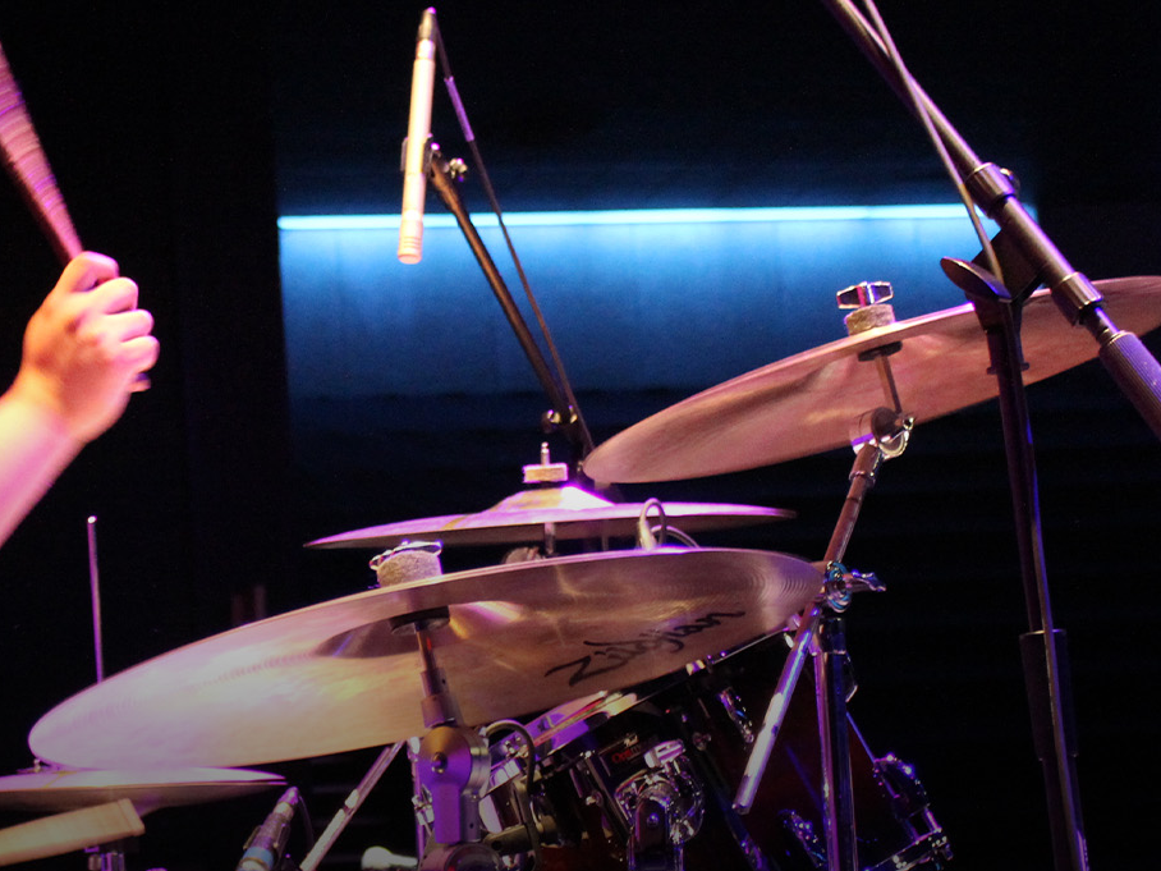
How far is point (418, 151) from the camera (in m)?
2.248
